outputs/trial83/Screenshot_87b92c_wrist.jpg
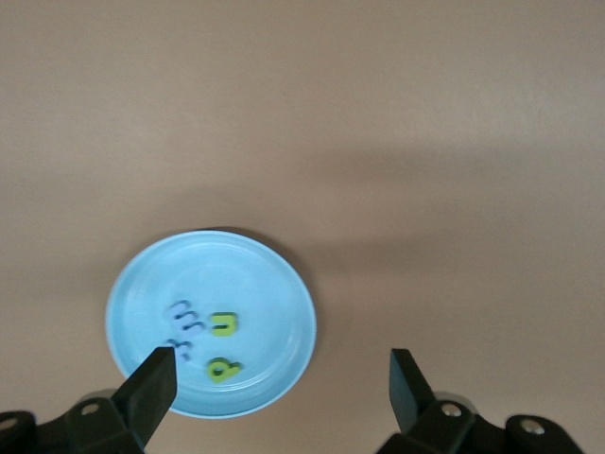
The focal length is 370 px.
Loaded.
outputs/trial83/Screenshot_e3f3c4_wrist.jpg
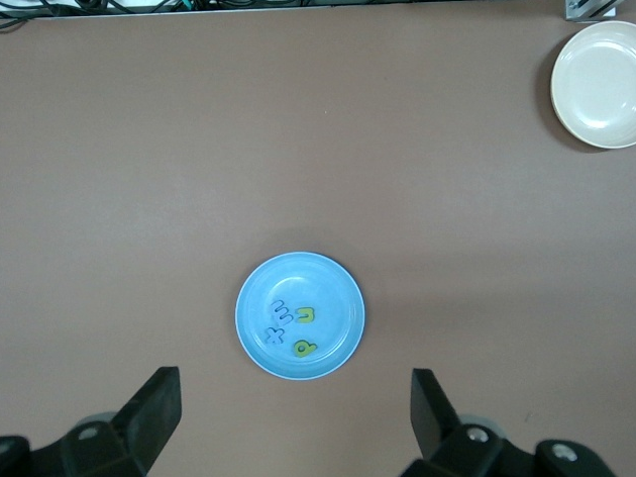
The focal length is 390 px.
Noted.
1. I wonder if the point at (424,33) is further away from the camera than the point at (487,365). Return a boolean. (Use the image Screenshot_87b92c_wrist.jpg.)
False
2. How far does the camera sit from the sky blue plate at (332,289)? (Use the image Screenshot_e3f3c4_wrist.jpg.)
Around 624 mm.
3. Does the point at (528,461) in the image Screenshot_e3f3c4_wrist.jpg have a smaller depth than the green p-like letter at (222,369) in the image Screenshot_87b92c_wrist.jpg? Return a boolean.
True
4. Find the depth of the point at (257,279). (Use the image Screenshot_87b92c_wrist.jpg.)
Around 368 mm.
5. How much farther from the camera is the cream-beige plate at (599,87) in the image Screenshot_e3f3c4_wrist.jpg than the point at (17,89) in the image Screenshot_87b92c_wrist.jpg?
314 mm.
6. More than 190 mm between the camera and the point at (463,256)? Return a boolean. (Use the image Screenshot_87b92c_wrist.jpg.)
True
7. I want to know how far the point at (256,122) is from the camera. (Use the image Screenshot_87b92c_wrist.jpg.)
Around 341 mm.
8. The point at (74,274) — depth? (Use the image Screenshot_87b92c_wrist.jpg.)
Around 360 mm.
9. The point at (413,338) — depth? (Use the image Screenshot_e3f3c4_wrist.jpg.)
Around 634 mm.
